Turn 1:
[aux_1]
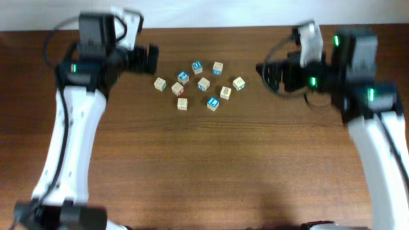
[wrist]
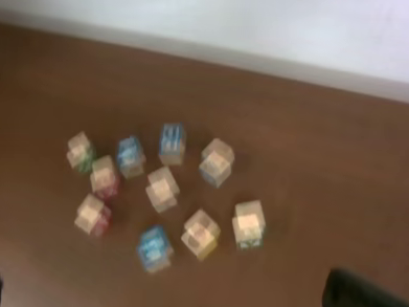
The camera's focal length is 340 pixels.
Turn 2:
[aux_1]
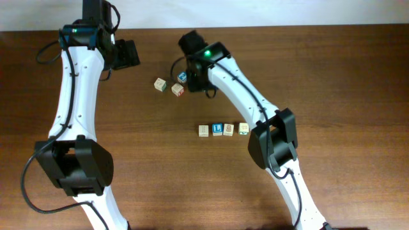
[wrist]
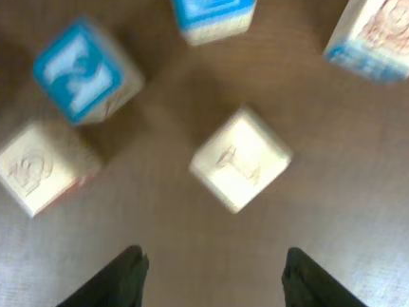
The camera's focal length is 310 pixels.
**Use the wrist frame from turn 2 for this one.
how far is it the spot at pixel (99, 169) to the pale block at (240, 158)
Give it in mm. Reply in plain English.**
About 77 mm, straight-line.

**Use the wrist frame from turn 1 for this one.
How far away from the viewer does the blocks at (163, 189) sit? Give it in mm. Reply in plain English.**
I'd estimate 444 mm.

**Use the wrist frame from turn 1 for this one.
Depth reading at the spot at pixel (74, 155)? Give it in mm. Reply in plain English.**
Somewhere near 500 mm.

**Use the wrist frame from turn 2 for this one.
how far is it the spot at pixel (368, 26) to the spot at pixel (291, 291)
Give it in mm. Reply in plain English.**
Best guess: 100 mm.

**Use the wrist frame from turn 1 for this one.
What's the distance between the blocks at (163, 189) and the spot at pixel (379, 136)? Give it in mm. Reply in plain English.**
Approximately 289 mm.

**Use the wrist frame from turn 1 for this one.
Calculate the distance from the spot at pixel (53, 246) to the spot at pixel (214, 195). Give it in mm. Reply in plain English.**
That's roughly 239 mm.

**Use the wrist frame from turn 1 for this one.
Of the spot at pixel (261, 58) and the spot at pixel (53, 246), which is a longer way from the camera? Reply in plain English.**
The spot at pixel (261, 58), by depth.

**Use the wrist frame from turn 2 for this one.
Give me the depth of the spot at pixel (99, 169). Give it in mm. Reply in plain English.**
I'd estimate 161 mm.

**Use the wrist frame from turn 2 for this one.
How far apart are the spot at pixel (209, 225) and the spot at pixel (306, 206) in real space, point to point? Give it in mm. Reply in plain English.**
Estimated: 53 mm.

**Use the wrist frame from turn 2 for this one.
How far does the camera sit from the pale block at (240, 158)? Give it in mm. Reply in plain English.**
About 128 mm from the camera.

